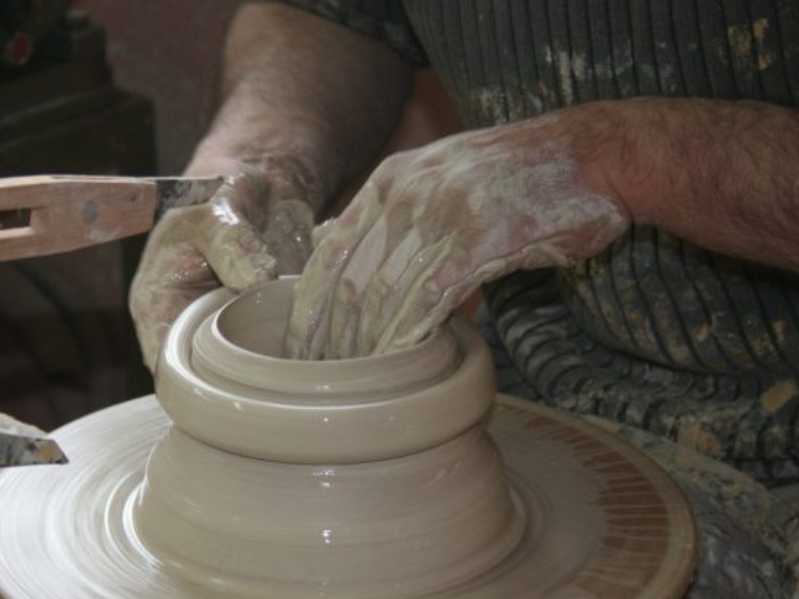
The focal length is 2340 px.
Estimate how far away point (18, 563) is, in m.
1.149
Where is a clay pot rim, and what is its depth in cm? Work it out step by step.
Location: (322, 415)
Endpoints: (155, 392), (488, 409)
Size in pixels = √((488 - 155)² + (409 - 392)²) = 333 px
Actual size ≈ 15.7 cm
Depth = focal length · actual size / size in pixels = 2340 · 15.7 / 333 = 110.3 cm
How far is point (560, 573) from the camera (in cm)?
113.0
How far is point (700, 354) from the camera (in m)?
1.363
